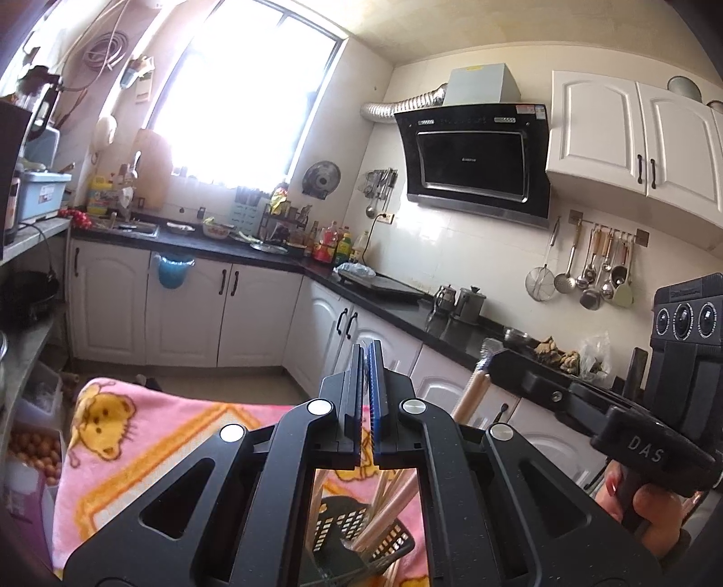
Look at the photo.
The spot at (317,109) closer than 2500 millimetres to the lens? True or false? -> True.
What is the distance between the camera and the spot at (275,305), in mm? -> 1470 millimetres.
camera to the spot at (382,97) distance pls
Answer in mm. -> 2068 millimetres.
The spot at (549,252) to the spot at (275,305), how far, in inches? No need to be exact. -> 57 inches.
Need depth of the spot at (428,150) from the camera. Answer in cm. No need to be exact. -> 141 centimetres.
